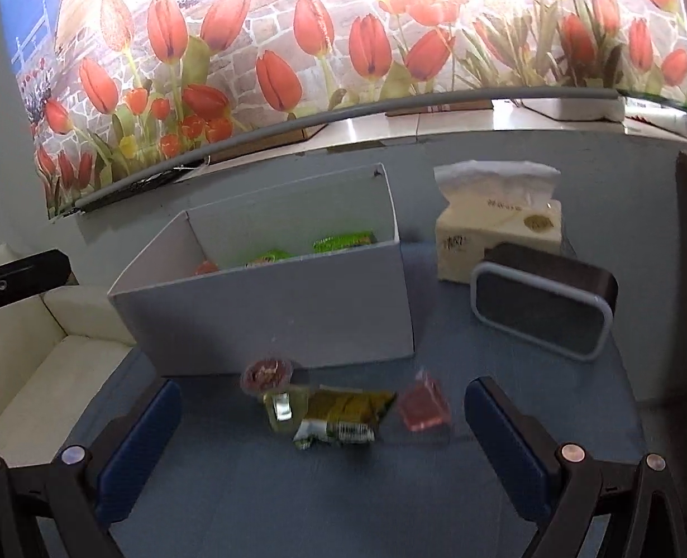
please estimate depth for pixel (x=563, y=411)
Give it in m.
0.22 m
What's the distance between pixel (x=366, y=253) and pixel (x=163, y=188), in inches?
23 in
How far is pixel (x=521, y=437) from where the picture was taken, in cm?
7 cm
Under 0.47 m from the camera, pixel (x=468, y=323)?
yep
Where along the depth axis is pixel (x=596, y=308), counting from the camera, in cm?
21 cm
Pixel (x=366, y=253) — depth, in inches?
10 in
